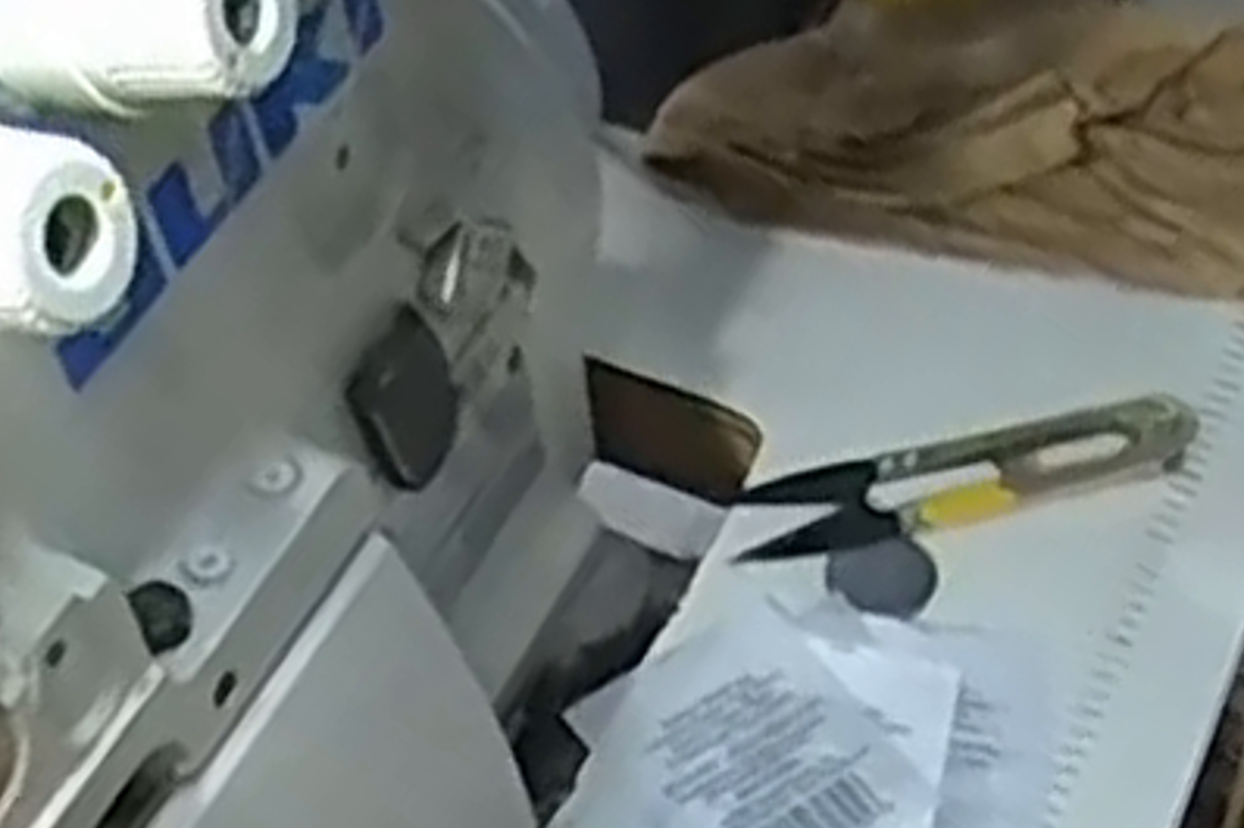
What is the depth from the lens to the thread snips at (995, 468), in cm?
42.7
